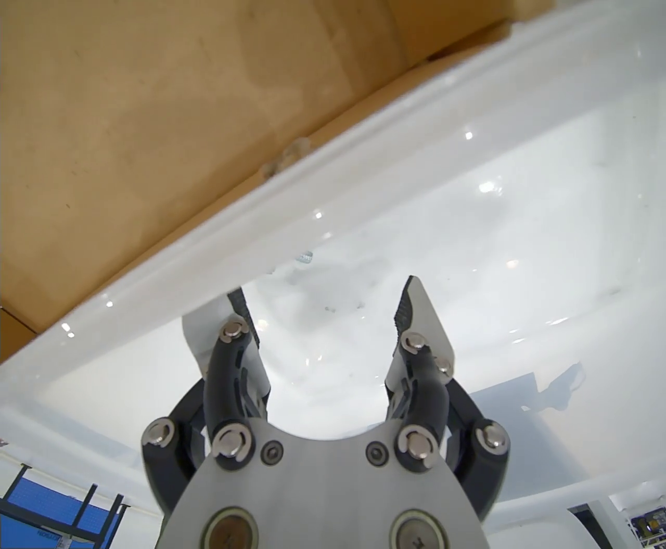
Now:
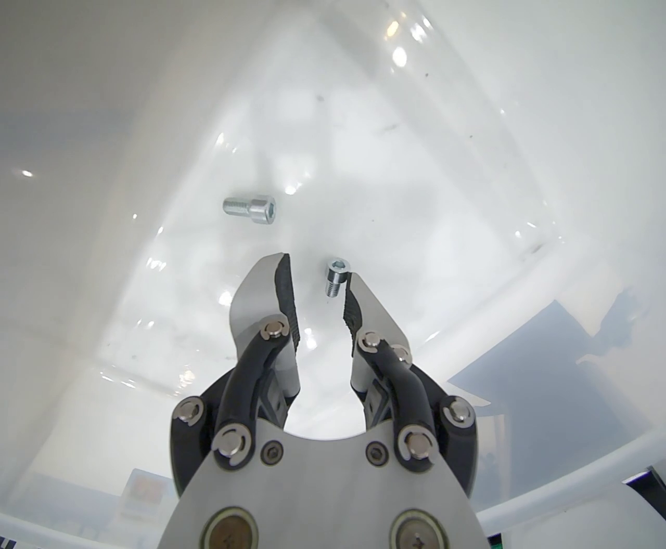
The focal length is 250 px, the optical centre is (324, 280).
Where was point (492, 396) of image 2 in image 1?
[508, 412]
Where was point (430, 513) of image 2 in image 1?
on the gripper
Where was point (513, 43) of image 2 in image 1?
out of view
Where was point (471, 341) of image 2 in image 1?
[528, 359]
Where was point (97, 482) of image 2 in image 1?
[64, 400]
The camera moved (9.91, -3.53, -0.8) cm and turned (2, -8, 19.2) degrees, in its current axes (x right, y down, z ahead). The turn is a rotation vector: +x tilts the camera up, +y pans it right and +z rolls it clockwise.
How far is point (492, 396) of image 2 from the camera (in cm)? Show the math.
In image 1: (508, 412)
Lens distortion: too large to triangulate
Depth: about 20.9 cm
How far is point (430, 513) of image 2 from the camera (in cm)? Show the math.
In image 1: it moves with the camera, so can't triangulate
Depth: about 4.8 cm
